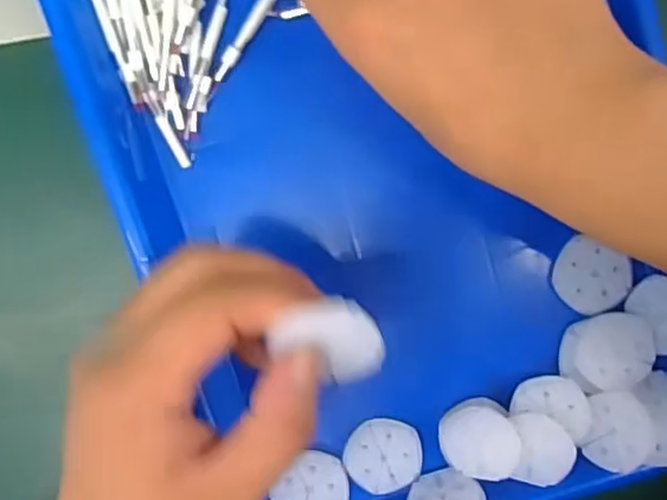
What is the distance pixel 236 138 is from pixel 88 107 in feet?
0.207

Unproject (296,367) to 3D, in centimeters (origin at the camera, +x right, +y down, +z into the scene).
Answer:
(-1.1, 3.9, 22.0)

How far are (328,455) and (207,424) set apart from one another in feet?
0.394

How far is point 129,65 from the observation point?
0.315 metres

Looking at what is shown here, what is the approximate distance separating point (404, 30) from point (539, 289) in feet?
0.494

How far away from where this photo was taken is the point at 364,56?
24.7 centimetres

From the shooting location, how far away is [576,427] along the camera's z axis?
30.6cm

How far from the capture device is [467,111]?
238mm

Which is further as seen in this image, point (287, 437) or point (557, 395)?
point (557, 395)

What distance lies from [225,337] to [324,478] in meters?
0.136

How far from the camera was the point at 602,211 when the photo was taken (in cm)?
23.3

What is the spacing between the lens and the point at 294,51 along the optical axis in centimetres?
32.2

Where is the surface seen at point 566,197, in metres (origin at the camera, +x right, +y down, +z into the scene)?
(0.084, -0.019, 0.237)

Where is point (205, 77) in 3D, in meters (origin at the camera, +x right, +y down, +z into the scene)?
(-0.055, -0.076, 0.318)

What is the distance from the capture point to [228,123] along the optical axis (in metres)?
0.326

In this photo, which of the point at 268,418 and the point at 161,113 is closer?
the point at 268,418

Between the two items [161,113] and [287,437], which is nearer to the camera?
[287,437]

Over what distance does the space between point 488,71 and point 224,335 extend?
125mm

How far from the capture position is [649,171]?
224mm

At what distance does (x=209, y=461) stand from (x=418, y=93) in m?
0.146

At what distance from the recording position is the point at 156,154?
0.324 m
